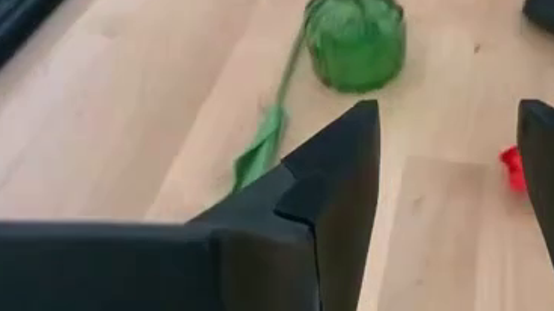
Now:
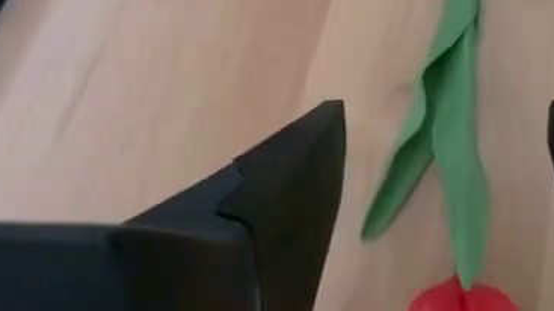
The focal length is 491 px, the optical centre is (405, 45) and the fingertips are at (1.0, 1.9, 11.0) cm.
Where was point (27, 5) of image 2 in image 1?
out of view
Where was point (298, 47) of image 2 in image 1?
[167, 152]
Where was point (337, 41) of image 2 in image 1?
[193, 148]
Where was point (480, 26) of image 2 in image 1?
[279, 137]
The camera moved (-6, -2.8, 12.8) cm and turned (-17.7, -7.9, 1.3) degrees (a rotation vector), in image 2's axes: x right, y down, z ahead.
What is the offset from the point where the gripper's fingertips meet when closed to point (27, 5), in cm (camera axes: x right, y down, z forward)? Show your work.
Match in image 1: out of view, so can't triangulate
Depth ≈ 21.9 cm
Right of the camera ≈ -17.1 cm
Down from the camera ≈ -1.8 cm
From the fingertips = (right, down, depth) - fingertips = (-17.1, -1.8, 21.9) - (1.0, 1.9, 11.0) = (-18.1, -3.7, 10.9) cm
Between the fingers? no
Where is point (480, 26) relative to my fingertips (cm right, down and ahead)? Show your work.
Match in image 1: (279, 137)
Lens distortion: small
Without the rotation = (279, 137) rotated by (17.7, 7.9, -1.3) degrees = (351, -15)
Parallax in x = 351 - 480 = -129 px
Pixels from centre = 351 - 405 = -54 px
Depth = (focal length × move right - pixels from centre × move ahead) / parallax = (491 × (-6) - (-54) × 12.8) / (-129) = (-2946 - (-691.2)) / (-129) = -2254.8 / (-129) = 17.5 cm
Right of the camera = (x - centre x) × depth / focal length = (480 - 405) × 17.5 / 491 = 2.7 cm
Down from the camera = (y - centre y) × depth / focal length = (26 - 45) × 17.5 / 491 = -0.7 cm
From the fingertips = (right, down, depth) - fingertips = (2.7, -0.7, 17.5) - (1.0, 1.9, 11.0) = (1.7, -2.6, 6.5) cm
Between the fingers? no
